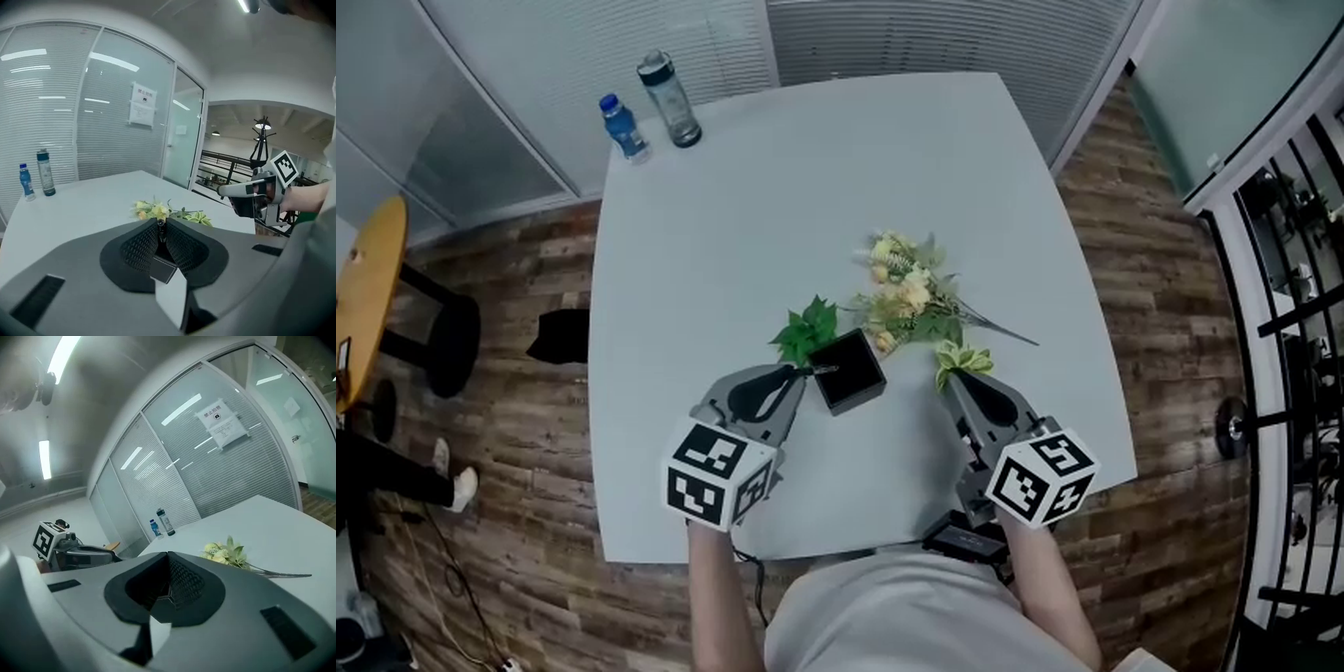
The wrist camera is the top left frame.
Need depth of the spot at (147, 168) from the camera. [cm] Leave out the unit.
133.4
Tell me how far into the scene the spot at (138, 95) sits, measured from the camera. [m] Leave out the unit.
0.949
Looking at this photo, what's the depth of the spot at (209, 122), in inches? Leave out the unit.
193.2
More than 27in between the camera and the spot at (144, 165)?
yes
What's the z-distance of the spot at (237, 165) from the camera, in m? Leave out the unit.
1.880
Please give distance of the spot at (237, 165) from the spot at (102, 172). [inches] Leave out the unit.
93.1
